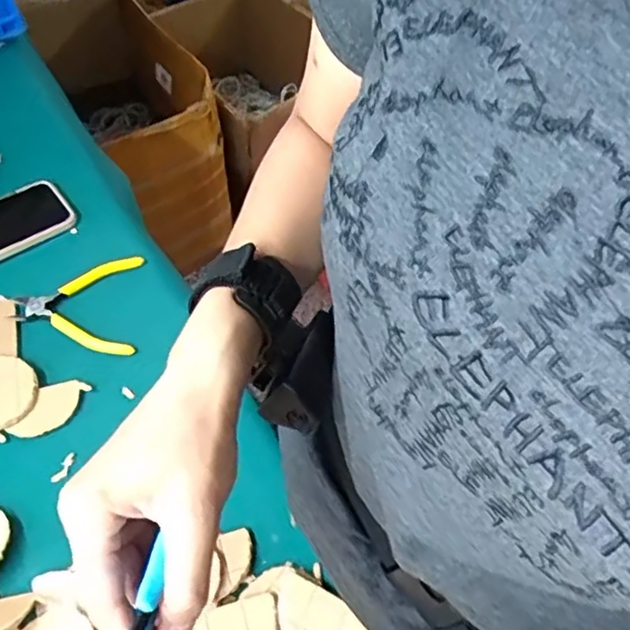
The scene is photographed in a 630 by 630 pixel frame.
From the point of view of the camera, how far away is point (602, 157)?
0.16m

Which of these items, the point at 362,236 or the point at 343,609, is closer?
the point at 362,236

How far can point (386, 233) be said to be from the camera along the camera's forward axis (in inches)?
8.37

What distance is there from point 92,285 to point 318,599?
0.36m

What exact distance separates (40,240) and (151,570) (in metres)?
0.47

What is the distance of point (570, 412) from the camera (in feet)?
0.59

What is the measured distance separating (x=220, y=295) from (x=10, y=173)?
0.48 m

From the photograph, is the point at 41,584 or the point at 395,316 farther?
the point at 41,584

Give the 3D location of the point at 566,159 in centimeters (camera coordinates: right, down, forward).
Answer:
(6.9, -4.3, 17.0)

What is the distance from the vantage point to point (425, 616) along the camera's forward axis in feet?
1.14

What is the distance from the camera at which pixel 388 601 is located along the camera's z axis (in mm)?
355

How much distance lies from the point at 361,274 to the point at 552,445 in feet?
0.28

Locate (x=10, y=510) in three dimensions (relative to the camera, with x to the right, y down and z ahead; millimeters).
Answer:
(-235, 150, 484)

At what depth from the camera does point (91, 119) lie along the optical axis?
150.1 centimetres

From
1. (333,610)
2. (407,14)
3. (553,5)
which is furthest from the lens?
(333,610)

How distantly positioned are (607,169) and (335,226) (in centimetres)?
9.8

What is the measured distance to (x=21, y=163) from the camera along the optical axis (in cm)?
68.0

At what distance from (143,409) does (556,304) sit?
18.9cm

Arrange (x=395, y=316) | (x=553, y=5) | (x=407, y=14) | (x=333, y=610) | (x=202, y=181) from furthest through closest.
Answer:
(x=202, y=181) > (x=333, y=610) > (x=395, y=316) > (x=407, y=14) > (x=553, y=5)

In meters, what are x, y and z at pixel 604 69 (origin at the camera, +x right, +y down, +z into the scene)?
(0.075, -0.064, 0.160)

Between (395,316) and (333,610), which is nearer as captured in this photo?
(395,316)

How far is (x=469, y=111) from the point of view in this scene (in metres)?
0.19

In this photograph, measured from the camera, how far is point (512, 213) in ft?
0.60
